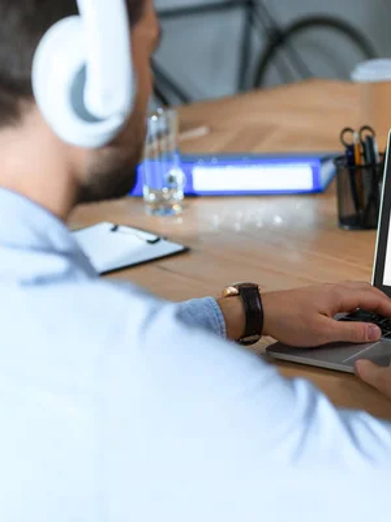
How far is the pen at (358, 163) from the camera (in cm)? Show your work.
Opposite edges: (357, 130), (359, 208)
Actual span across the line of sight ≈ 13.1 cm
Span in the image = sqrt((359 - 357)^2 + (208 - 130)^2) = 78 px
Focal length ≈ 1000 px
Distance from the camera = focal length * actual span / span in the image = 1000 * 13.1 / 78 = 167.9 cm
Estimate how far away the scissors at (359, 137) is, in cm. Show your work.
Opposite edges: (339, 137), (375, 135)
Actual span across the line of sight ≈ 8.1 cm
Span in the image = sqrt((375 - 339)^2 + (137 - 135)^2) = 36 px
Distance from the camera = focal length * actual span / span in the image = 1000 * 8.1 / 36 = 225.0 cm
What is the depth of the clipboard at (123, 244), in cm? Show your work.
Opposite edges: (97, 272), (187, 247)
Actual span across the line of sight ≈ 16.0 cm
Span in the image = sqrt((187 - 97)^2 + (272 - 247)^2) = 93 px
Distance from the camera = focal length * actual span / span in the image = 1000 * 16.0 / 93 = 172.0 cm
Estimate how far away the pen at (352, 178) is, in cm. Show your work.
Opposite edges: (350, 145), (356, 212)
Actual span across the line of sight ≈ 11.5 cm
Span in the image = sqrt((356 - 350)^2 + (212 - 145)^2) = 67 px
Distance from the camera = focal length * actual span / span in the image = 1000 * 11.5 / 67 = 171.6 cm
